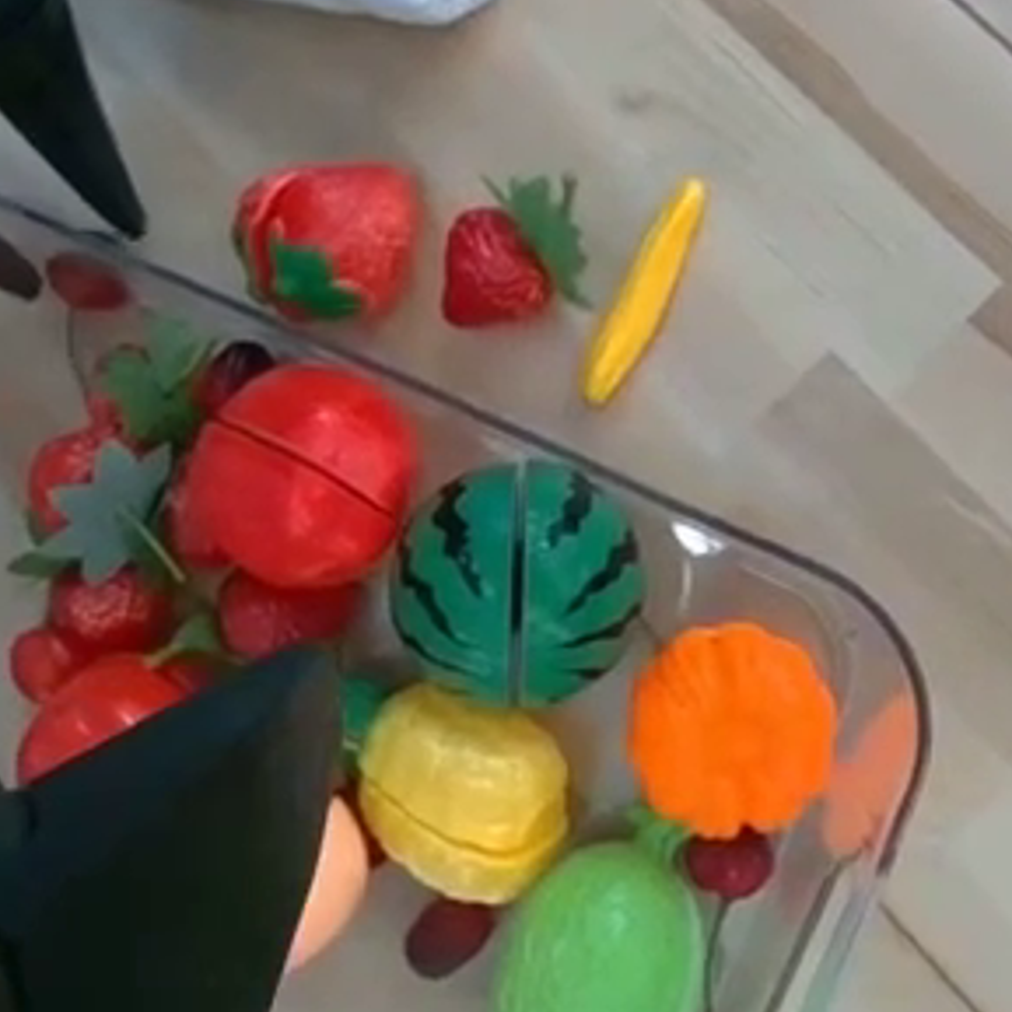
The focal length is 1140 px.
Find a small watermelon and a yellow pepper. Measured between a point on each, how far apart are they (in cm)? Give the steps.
Small watermelon: pixel (520, 551), depth ≈ 25.9 cm
Yellow pepper: pixel (646, 299), depth ≈ 30.9 cm
Gap across the image ≈ 7.2 cm
Depth gap = 30.9 − 25.9 = 5.0 cm
Straight-line distance = √(gap across the image² + depth gap²) = √(7.2² + 5.0²) = 8.8 cm
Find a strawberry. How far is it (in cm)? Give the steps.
Location: (513, 239)
Edge pixels: (501, 189), (517, 321)
Size in pixels = √((517 − 501)² + (321 − 189)²) = 133 px
Real size ≈ 3.6 cm
Depth = focal length × real size ÷ size in pixels = 1140 × 3.6 ÷ 133 = 30.9 cm
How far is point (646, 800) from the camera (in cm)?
29.8
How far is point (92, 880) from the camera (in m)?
0.064
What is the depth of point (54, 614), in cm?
31.9
